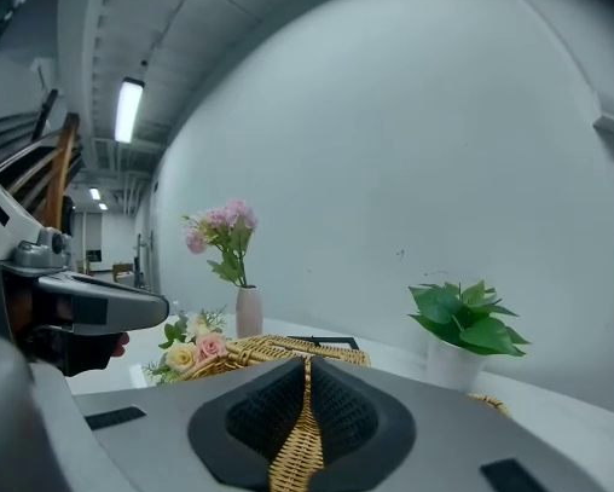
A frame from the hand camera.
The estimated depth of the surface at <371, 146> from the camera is 42.2 cm.
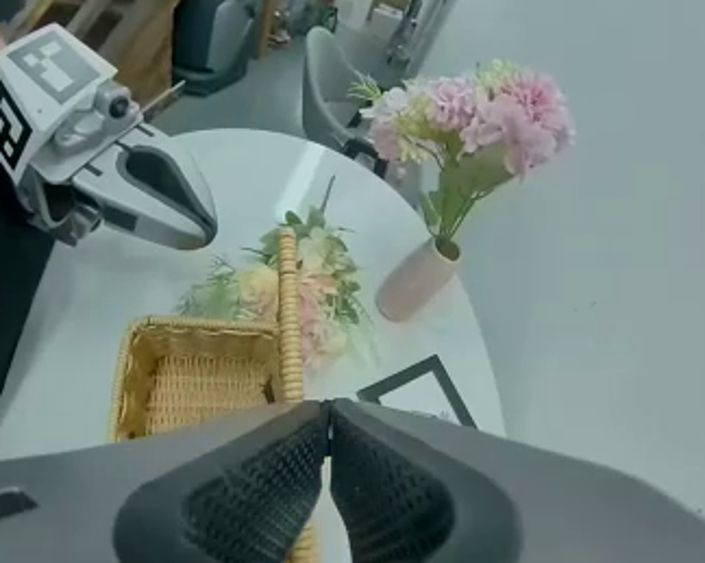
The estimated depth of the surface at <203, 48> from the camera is 158.0 cm.
